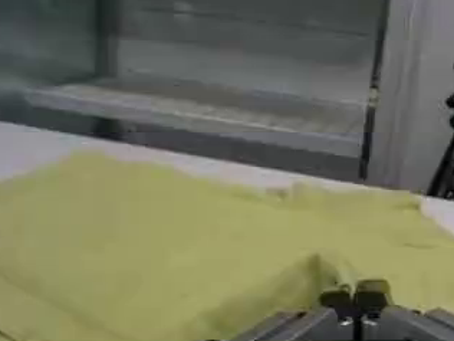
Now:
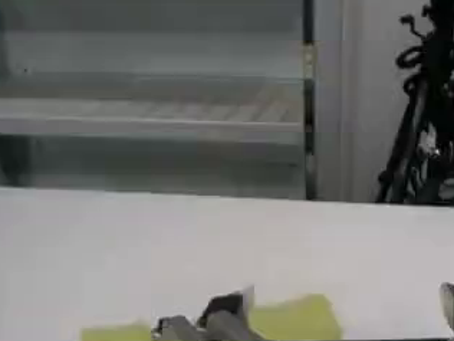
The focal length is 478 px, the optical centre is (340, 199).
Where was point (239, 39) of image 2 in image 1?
[312, 66]
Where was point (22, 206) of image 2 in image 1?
[156, 160]
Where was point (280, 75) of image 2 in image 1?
[346, 101]
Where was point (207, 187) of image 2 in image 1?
hidden
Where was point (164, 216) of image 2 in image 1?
[258, 180]
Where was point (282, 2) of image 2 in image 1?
[354, 39]
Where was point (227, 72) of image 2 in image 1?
[298, 93]
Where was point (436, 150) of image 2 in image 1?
out of view
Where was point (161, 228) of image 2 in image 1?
[257, 186]
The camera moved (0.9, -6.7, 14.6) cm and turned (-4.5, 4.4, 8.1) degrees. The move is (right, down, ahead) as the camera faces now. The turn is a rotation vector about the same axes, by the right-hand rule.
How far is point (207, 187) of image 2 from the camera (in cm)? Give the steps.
Match in image 1: hidden, so can't triangulate
Depth ~ 132.6 cm
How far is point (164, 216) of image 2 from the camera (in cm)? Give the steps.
Match in image 1: (258, 180)
Lens distortion: small
Corrected for the turn = (258, 180) rotated by (4.5, -4.4, -8.1) degrees = (215, 156)
Shift in y = 156 - 216 = -60 px
Pixels from centre = 156 - 199 = -43 px
Depth = (focal length * move down - pixels from centre * move ahead) / shift = (478 * (-6.7) - (-43) * 14.6) / (-60) = (-3202.6 - (-627.8)) / (-60) = -2574.8 / (-60) = 42.9 cm
